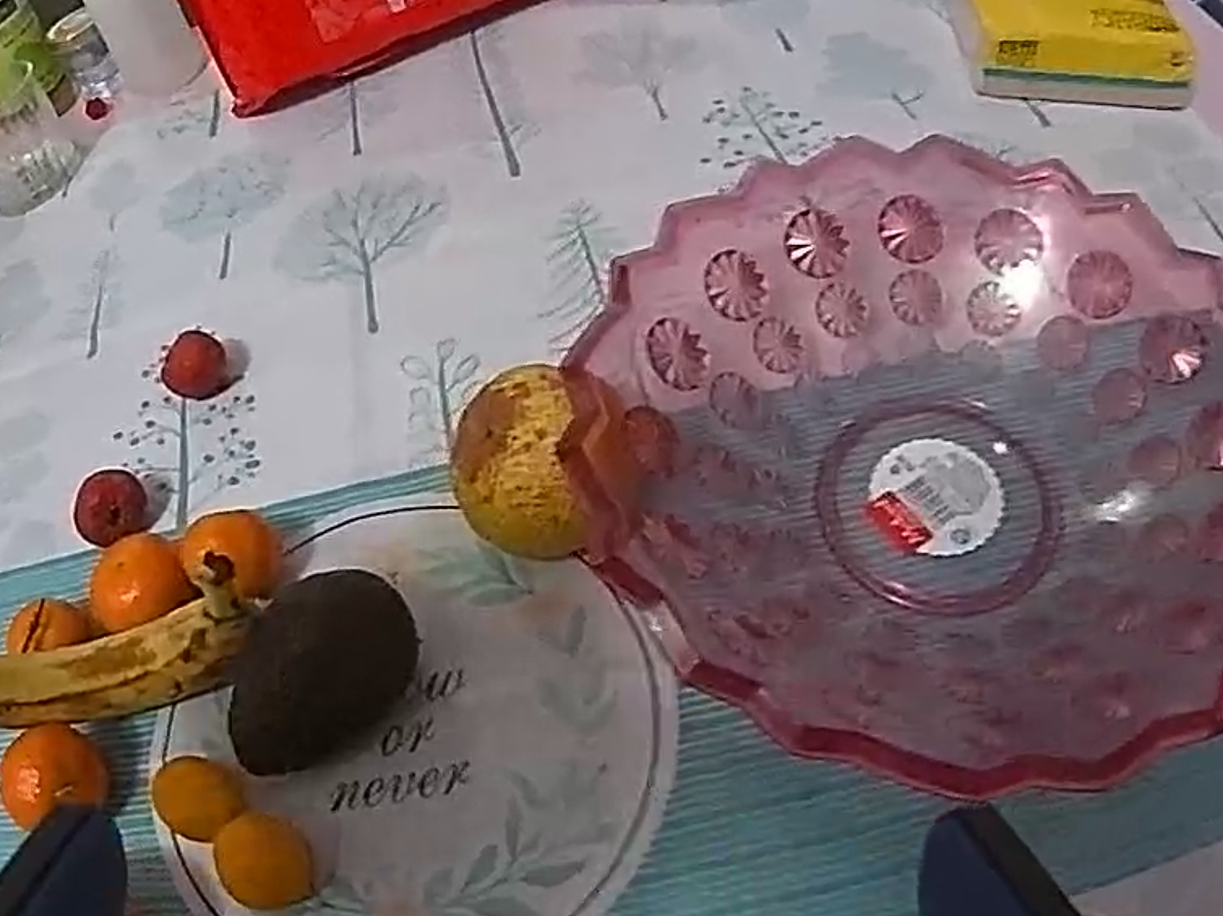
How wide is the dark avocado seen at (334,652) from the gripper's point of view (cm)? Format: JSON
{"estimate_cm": 5.5}
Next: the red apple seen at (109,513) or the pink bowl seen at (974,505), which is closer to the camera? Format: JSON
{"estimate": "pink bowl"}
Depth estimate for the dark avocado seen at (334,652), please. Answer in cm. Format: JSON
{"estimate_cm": 33.0}
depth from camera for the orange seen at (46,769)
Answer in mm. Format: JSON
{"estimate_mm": 332}
